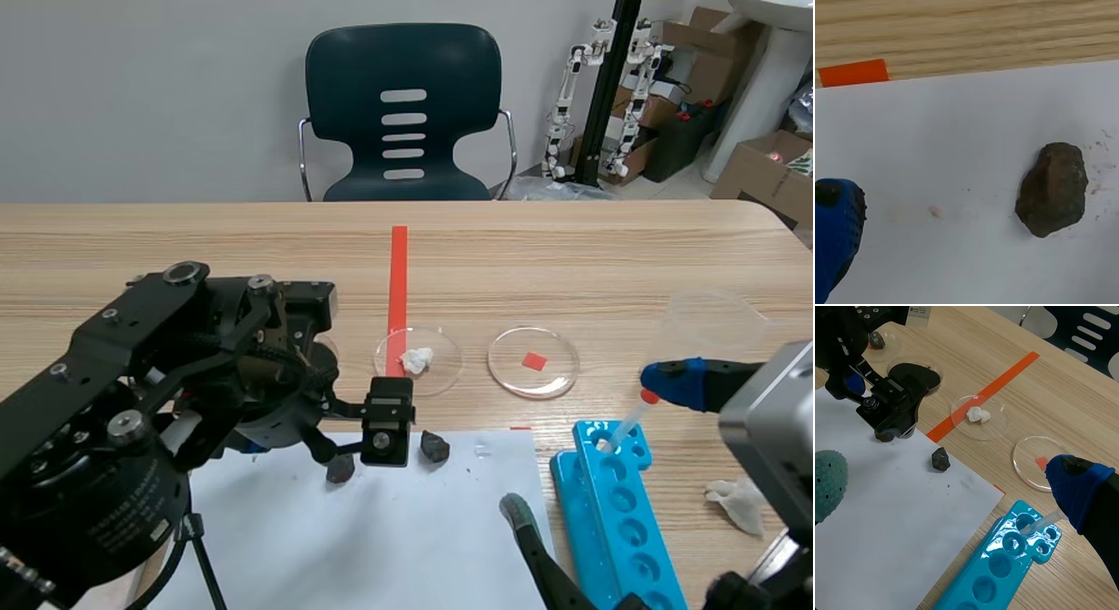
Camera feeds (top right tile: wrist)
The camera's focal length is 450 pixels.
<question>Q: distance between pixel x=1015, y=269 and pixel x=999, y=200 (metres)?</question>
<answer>about 0.027m</answer>
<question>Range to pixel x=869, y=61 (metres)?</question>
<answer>about 0.138m</answer>
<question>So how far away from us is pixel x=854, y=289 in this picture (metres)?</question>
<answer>about 0.157m</answer>
